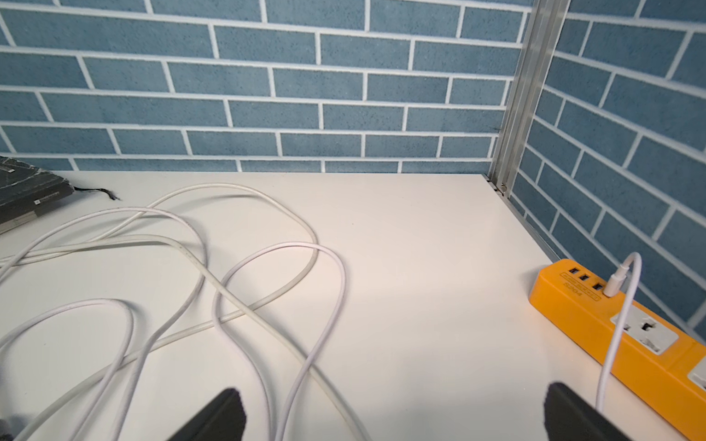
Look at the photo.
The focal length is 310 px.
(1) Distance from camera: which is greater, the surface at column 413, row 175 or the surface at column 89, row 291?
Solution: The surface at column 413, row 175.
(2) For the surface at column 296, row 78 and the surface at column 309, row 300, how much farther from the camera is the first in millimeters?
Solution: Approx. 142 millimetres.
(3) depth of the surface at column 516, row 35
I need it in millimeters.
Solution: Approx. 378 millimetres.
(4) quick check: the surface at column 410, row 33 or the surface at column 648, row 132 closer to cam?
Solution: The surface at column 648, row 132.
